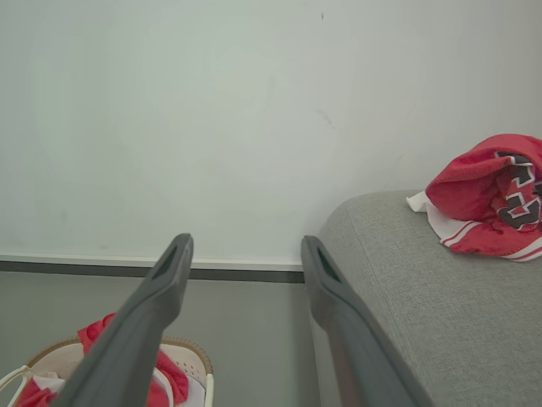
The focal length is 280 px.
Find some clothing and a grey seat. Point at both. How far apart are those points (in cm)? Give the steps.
Clothing: at (511, 188), depth ≈ 25.4 cm
Grey seat: at (495, 323), depth ≈ 22.3 cm
Gap in the image plane ≈ 12.7 cm
Depth gap = 25.4 − 22.3 = 3.1 cm
Total distance = √(gap in the image plane² + depth gap²) = √(12.7² + 3.1²) = 13.1 cm
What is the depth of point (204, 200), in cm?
65.5
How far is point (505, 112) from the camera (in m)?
0.49
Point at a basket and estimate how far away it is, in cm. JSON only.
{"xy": [59, 359], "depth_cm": 44.9}
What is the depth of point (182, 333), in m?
0.64
